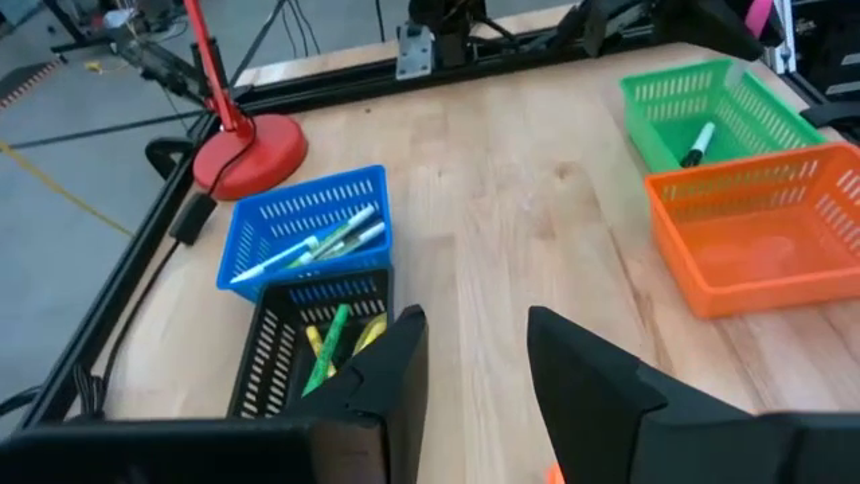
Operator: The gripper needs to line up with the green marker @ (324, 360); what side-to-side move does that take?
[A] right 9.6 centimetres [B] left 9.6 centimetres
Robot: [B]
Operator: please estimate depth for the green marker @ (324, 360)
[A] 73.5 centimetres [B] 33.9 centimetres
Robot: [B]
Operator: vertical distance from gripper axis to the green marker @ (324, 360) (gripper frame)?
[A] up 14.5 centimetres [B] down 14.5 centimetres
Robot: [B]
